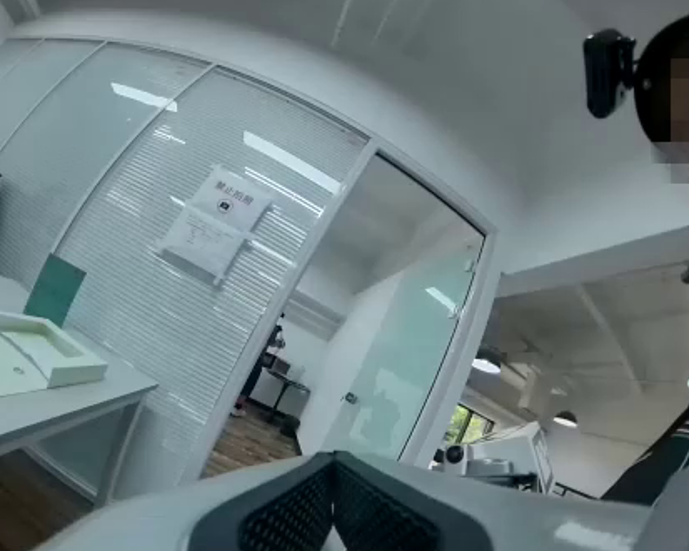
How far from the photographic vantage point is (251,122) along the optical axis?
130.4cm

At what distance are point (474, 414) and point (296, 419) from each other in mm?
2931

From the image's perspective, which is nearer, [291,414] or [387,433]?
[387,433]

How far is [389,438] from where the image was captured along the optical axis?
4.124 feet

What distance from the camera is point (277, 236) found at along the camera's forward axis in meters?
1.179

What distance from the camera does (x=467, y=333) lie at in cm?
133.0

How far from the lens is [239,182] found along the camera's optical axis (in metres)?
1.168

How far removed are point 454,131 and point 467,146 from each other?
0.479 ft

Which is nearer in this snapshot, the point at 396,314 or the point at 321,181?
the point at 321,181

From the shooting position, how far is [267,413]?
3.185 meters

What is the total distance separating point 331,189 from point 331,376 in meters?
2.097

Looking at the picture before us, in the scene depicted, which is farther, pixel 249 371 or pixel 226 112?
pixel 226 112

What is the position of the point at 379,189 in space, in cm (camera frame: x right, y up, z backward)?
(24.2, 60.5, -177.2)

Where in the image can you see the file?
[7,351]

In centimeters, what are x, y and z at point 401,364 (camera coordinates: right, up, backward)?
(39.5, -60.3, -162.5)

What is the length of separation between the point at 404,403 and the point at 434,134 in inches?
70.36

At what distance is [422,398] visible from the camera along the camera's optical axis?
1.237 metres

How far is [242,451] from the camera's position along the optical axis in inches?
81.01
